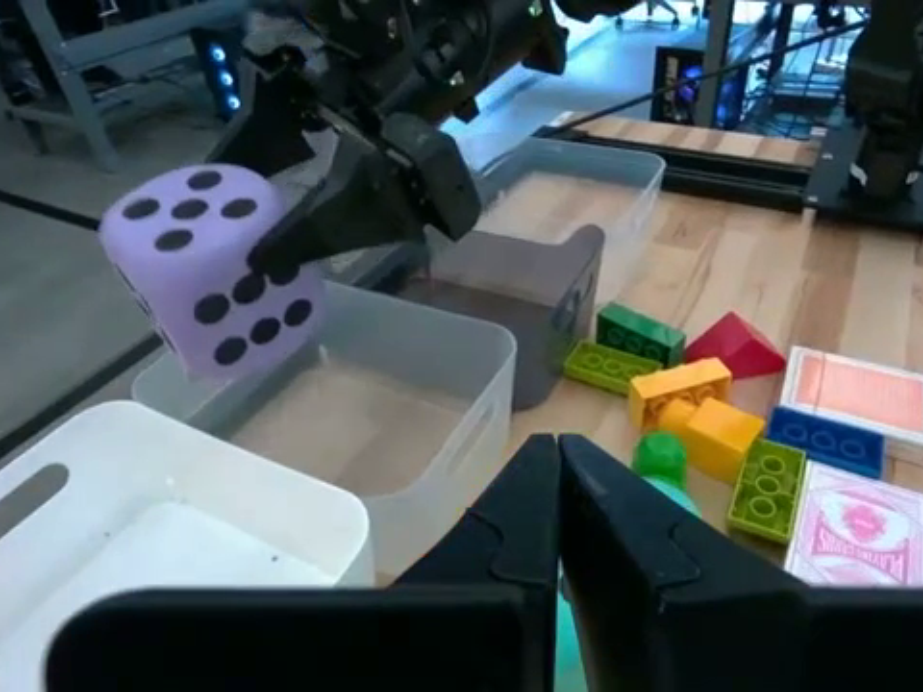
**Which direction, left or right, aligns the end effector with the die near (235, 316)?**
left

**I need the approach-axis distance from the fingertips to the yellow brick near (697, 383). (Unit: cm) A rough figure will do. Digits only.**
27

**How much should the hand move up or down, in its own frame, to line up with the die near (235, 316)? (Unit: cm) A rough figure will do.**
down by 3

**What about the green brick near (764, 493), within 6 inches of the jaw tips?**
nope

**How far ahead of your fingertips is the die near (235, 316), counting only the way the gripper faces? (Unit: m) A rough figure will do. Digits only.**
0.19

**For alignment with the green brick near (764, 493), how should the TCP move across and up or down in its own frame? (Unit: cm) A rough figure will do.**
right by 13 and down by 13

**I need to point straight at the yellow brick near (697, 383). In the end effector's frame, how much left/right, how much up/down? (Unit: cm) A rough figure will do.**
right by 11 and down by 10

